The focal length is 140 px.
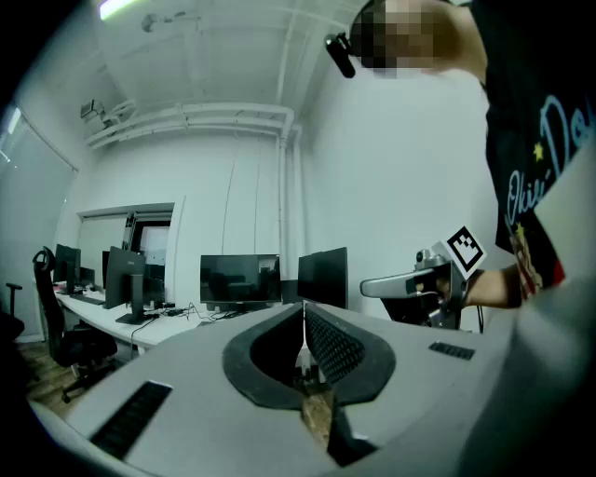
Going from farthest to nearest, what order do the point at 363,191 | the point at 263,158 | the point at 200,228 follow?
the point at 263,158 > the point at 200,228 > the point at 363,191

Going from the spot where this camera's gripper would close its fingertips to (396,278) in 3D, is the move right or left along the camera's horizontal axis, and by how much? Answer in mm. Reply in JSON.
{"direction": "right", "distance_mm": 122}

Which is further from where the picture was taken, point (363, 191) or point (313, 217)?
point (313, 217)

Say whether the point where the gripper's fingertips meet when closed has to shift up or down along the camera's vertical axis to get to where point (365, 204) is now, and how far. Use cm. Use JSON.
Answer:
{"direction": "up", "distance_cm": 28.2}

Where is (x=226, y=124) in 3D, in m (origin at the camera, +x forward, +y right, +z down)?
(1.382, -0.947, -1.446)

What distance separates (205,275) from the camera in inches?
36.39

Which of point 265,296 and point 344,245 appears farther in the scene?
point 344,245

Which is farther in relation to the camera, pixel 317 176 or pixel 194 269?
pixel 317 176

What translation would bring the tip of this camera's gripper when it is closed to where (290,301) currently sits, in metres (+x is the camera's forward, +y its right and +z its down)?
(1.002, -0.099, 0.481)

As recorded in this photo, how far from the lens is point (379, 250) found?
0.784 meters

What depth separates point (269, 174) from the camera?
5.069 ft

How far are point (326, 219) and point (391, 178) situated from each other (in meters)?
0.740

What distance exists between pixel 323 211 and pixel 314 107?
1.922 metres

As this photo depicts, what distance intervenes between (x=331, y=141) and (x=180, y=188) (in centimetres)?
174.5

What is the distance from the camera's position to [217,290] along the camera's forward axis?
91.9cm

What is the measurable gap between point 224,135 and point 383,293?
231.6cm

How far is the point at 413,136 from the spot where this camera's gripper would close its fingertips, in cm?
95.3

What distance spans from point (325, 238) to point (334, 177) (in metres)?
0.608

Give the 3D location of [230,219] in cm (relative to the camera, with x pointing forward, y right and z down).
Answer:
(130.0, -69.9, -18.0)

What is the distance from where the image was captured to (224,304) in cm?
91.5

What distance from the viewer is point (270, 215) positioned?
55.84 inches

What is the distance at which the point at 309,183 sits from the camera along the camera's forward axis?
64.68 inches

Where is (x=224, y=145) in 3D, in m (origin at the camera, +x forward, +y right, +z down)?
(1.494, -0.981, -1.185)

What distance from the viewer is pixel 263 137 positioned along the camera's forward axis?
65.92 inches

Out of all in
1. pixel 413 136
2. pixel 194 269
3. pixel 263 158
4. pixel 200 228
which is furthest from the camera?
pixel 263 158

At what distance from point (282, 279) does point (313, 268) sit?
1.443ft

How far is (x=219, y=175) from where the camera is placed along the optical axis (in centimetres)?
138.1
